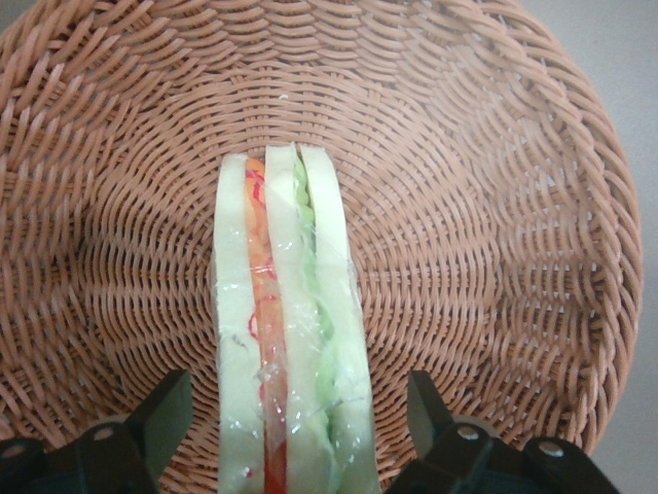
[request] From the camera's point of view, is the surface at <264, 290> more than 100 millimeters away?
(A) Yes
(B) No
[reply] A
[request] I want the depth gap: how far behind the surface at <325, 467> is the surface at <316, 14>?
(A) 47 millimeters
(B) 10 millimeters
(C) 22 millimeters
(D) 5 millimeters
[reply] A
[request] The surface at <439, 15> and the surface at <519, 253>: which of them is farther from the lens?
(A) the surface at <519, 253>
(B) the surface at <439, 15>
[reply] A
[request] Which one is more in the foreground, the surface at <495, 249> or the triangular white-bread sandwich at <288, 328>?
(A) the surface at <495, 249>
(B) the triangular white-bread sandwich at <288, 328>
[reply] B
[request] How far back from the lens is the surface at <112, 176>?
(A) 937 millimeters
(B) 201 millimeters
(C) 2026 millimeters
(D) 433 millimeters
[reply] B
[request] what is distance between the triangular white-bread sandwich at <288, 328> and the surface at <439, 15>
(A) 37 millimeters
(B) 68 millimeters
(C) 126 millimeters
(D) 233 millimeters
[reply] C
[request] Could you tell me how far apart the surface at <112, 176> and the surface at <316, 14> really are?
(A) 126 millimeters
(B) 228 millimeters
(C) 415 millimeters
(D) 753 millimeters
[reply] A
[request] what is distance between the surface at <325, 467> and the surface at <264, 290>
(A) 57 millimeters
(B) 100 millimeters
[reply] A
